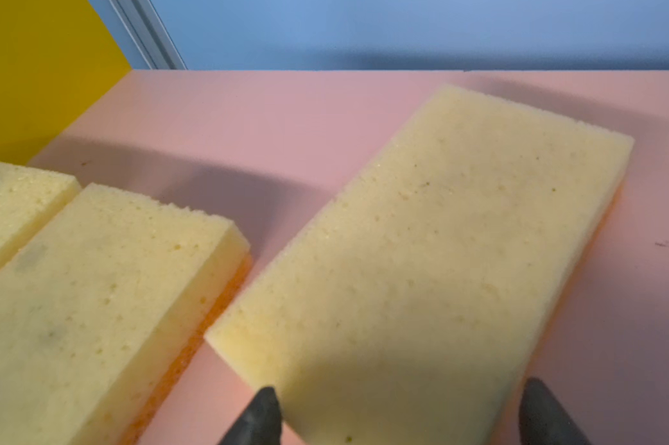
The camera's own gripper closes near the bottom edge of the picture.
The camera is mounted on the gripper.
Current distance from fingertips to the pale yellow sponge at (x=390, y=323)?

1.7 cm

